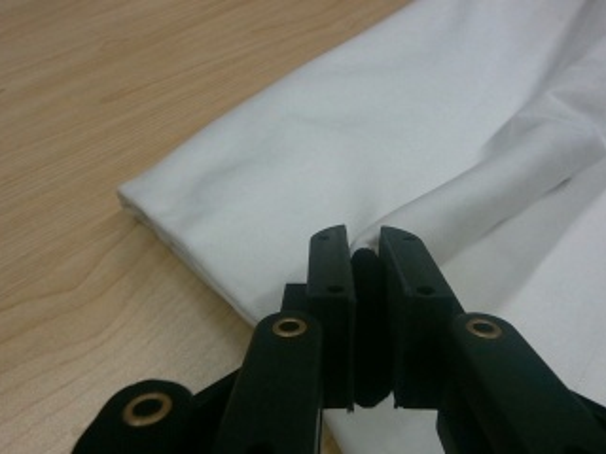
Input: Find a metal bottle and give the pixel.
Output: not found
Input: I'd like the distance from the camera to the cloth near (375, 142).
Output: 20.0 centimetres
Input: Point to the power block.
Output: not in frame
